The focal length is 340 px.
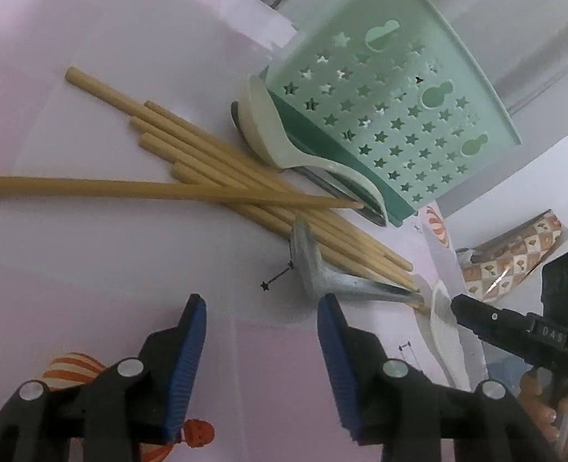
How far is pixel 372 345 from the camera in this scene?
3.56 inches

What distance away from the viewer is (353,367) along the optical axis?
81mm

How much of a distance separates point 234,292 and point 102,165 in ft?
0.254

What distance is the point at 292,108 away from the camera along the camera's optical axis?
0.713 ft

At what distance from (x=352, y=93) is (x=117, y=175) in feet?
0.508

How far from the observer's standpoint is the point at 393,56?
183 mm

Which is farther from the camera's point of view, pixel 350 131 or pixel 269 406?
pixel 350 131

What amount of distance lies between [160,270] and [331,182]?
0.159 meters

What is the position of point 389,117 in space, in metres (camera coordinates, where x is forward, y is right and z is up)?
(0.218, 0.074, 0.078)

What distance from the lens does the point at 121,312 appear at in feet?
0.336

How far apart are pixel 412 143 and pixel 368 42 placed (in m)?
0.086

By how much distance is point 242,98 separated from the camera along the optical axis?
7.11 inches

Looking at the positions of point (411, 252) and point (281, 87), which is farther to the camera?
point (411, 252)

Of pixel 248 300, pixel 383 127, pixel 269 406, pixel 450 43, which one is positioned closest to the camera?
pixel 269 406

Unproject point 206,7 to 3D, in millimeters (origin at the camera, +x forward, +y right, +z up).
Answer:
(275, -73, 221)

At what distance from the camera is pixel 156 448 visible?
0.085m

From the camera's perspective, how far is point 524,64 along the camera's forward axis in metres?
1.095

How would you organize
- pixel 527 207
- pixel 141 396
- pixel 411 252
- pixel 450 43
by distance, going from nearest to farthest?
pixel 141 396
pixel 450 43
pixel 411 252
pixel 527 207

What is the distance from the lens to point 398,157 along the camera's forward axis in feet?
0.796

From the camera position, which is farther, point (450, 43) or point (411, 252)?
point (411, 252)

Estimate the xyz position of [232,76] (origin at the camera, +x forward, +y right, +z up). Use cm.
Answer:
(23.1, -3.7, 11.5)

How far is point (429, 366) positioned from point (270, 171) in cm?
19.2

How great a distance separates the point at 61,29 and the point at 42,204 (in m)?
0.119
